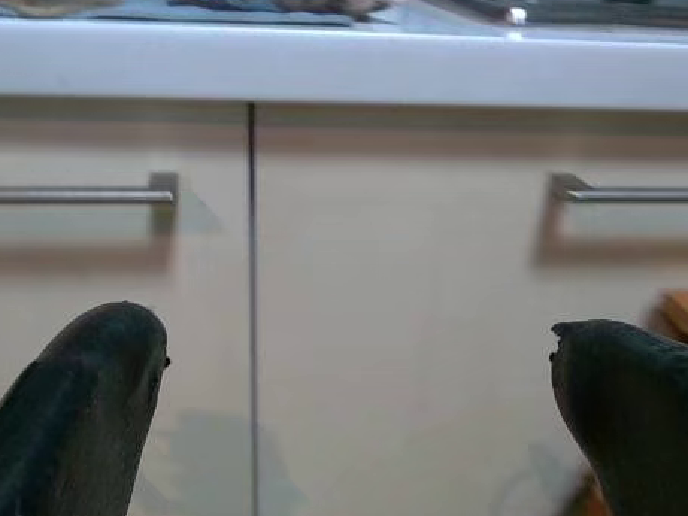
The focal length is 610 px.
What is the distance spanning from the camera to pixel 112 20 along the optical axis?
1.049 ft

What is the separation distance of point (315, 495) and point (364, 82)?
35.0 cm

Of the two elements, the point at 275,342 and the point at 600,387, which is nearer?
the point at 600,387

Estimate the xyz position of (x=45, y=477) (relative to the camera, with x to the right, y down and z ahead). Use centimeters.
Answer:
(-3.0, 2.2, 5.9)

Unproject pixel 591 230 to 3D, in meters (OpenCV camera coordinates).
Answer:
(0.164, -0.018, 0.412)

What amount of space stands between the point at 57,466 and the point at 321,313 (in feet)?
1.18

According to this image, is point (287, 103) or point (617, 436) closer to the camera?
point (617, 436)

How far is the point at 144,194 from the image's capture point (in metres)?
0.34

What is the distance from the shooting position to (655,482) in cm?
7.8

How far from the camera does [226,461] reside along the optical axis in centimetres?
48.1

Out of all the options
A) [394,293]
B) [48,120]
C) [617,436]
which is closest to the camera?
[617,436]

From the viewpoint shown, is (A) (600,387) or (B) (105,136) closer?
(A) (600,387)

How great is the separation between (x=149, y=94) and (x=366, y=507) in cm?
39.1

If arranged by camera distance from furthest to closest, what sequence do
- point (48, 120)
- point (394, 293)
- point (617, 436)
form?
1. point (394, 293)
2. point (48, 120)
3. point (617, 436)

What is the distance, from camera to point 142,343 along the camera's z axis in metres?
0.09

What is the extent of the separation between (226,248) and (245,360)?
9.2cm

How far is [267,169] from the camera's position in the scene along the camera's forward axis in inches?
14.39

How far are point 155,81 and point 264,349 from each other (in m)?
0.20

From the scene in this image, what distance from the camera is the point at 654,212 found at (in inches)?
16.20

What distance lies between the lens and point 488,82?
1.156 ft

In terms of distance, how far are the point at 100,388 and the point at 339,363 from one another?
0.38 metres

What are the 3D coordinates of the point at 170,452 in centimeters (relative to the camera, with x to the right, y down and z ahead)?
(-13.8, 15.6, 47.0)

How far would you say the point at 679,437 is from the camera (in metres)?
0.07
